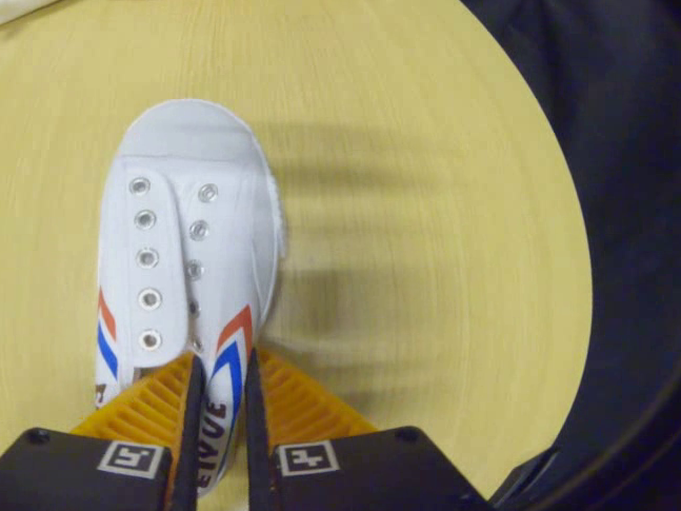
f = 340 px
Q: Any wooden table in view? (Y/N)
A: Y
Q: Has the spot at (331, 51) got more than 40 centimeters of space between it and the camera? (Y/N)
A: N
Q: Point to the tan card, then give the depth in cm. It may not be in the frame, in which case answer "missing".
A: missing
